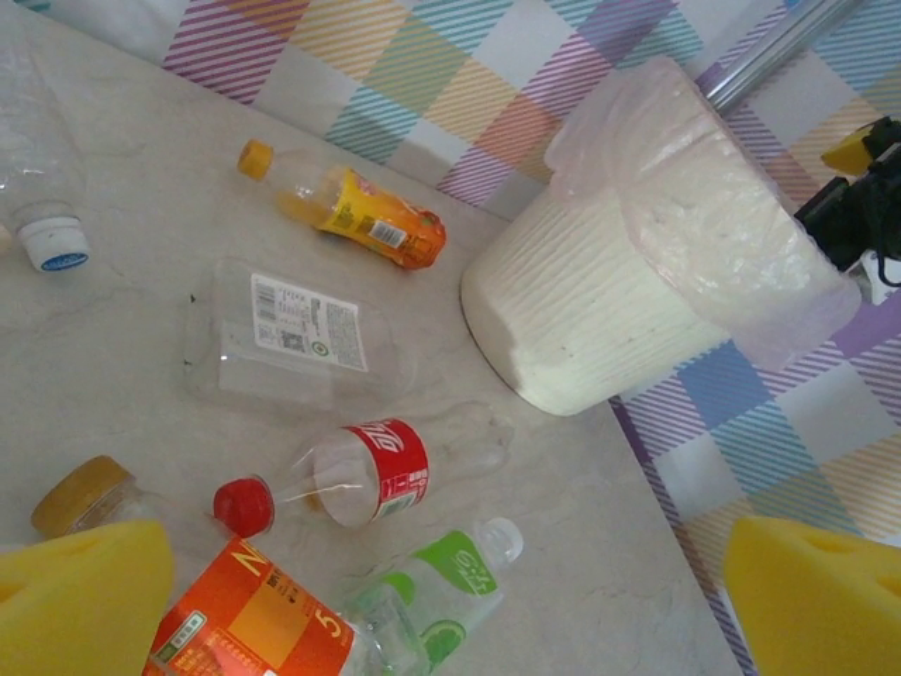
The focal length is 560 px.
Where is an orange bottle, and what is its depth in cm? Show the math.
Position in the image: (330, 197)
Edge pixels: (239, 157), (443, 247)
Apparent span = √((443 - 239)² + (247 - 157)²) = 223 px
Physical span ≈ 20.4 cm
Distance from the camera = focal length · physical span / apparent span = 560 · 20.4 / 223 = 51.2 cm
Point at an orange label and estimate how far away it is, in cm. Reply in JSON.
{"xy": [245, 620], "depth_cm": 23.5}
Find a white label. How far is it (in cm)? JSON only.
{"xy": [301, 323], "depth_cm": 37.1}
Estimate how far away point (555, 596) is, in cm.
45.8
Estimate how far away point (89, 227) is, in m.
0.360
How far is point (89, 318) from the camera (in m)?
0.326
